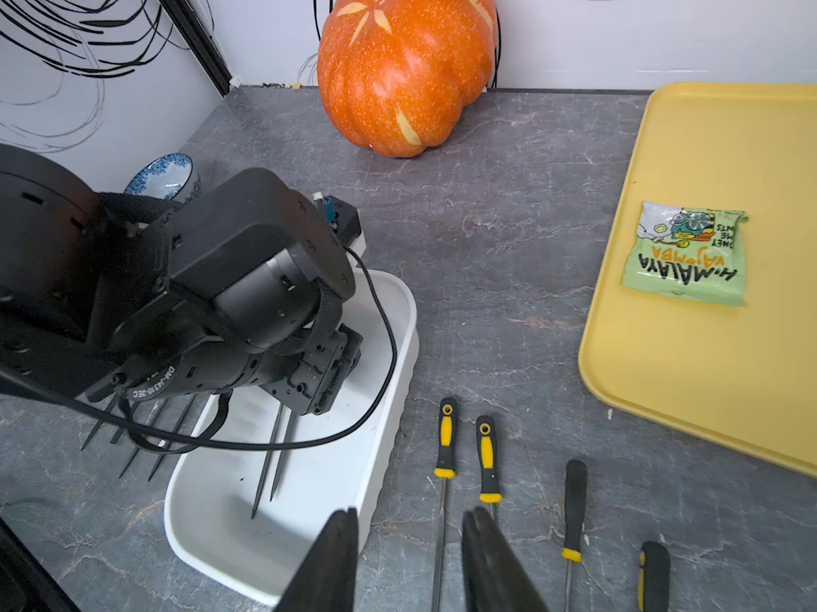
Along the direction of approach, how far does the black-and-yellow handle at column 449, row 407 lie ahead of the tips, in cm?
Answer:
18.8
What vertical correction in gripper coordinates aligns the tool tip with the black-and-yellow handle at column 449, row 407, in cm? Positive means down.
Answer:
11.6
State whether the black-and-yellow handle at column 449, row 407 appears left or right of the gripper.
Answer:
right
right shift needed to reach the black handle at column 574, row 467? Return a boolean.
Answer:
True
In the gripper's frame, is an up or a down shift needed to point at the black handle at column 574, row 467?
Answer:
down
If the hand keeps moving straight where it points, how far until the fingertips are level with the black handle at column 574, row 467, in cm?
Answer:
13.1
